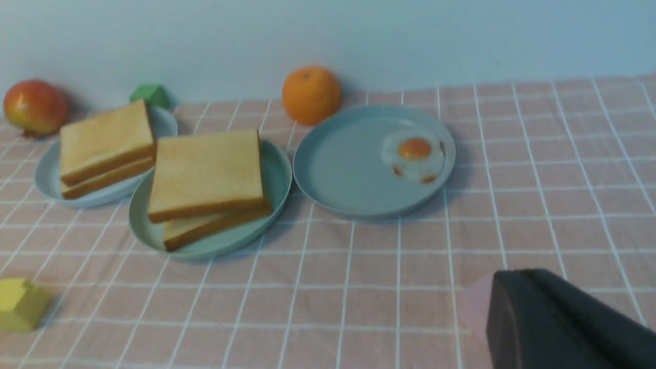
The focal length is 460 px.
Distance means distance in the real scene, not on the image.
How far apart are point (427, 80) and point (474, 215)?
0.254m

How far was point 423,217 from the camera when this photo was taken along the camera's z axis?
47.2 centimetres

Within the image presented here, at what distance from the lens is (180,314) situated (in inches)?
16.97

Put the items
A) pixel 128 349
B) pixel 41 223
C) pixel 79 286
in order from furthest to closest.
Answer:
pixel 41 223 > pixel 79 286 > pixel 128 349

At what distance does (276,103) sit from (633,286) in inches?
19.14

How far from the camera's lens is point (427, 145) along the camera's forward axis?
0.539m

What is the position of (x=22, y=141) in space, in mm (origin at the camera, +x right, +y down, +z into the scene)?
(-469, -76, 695)

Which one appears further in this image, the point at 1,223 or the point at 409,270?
the point at 1,223

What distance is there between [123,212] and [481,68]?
489mm

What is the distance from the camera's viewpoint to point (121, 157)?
58.1 centimetres

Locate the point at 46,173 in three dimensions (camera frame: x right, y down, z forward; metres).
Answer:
(-0.383, -0.026, 0.615)

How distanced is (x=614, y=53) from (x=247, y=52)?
0.477 m

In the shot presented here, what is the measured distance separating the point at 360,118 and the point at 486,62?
18.5 cm

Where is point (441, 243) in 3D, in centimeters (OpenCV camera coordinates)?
(9.9, 4.8, 44.6)

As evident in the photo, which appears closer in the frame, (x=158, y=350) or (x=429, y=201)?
(x=158, y=350)

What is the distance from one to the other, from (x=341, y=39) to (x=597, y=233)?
1.266ft

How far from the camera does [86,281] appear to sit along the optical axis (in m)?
0.477

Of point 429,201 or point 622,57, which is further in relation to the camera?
point 622,57

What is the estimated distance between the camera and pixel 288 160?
0.546 meters

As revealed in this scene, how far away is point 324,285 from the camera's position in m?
0.431

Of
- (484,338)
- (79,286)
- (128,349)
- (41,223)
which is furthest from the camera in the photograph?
(41,223)

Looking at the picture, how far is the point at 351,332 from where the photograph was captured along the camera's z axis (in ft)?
1.282

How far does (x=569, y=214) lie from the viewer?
0.447 meters
